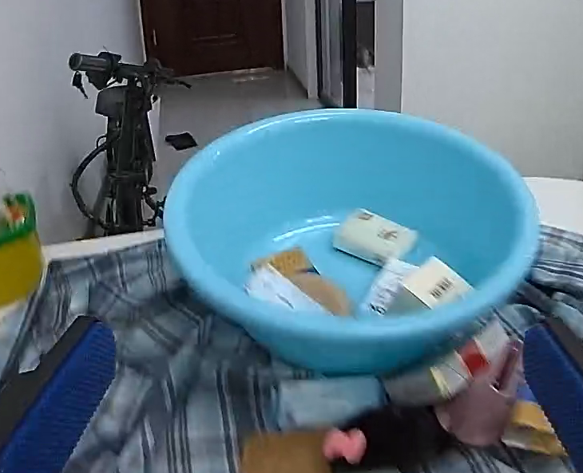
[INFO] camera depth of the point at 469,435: 12.1in
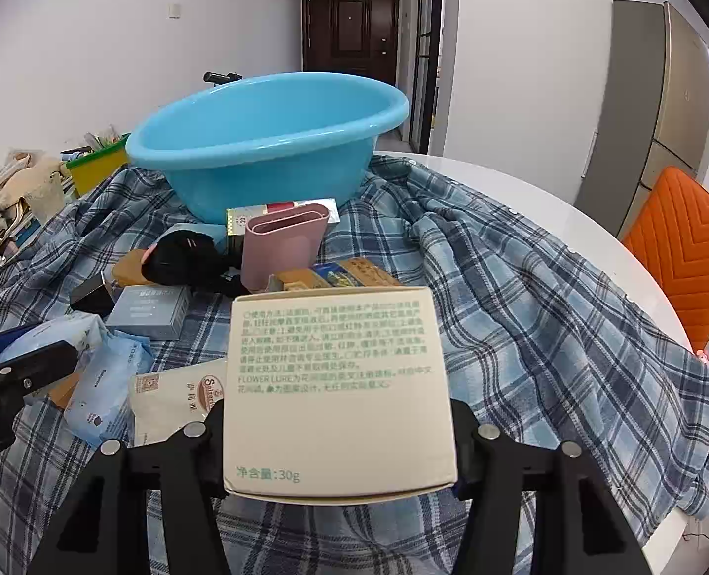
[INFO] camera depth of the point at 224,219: 9.4in
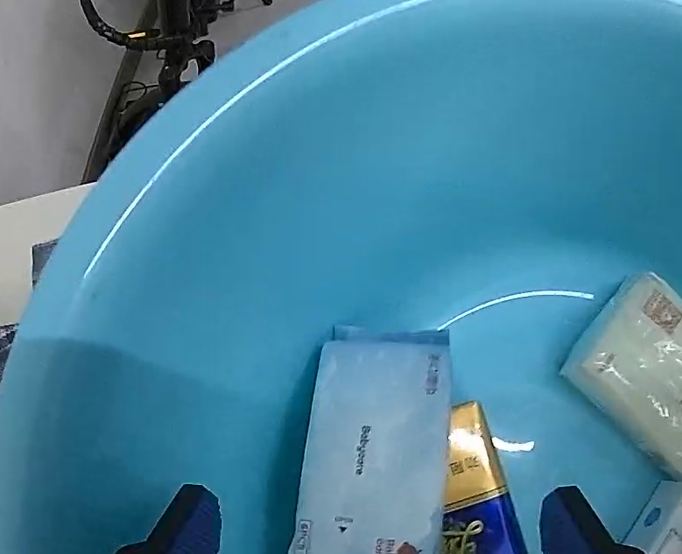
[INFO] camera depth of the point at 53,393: 3.5in
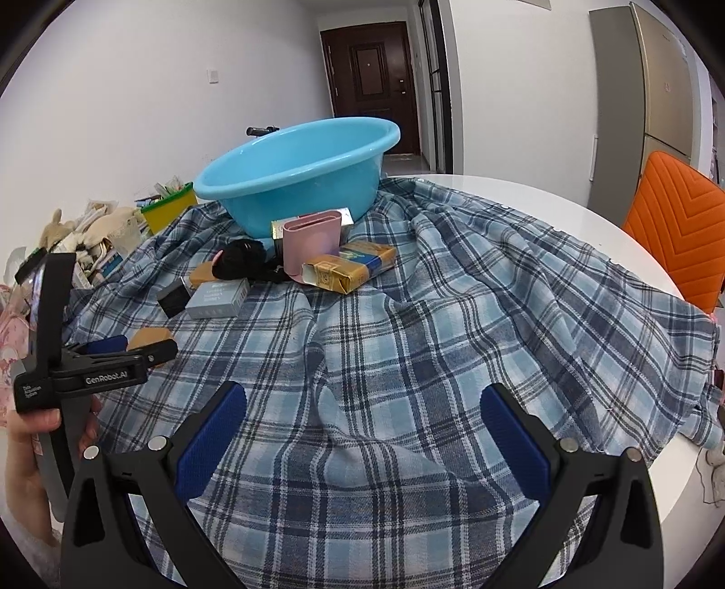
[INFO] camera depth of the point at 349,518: 4.7in
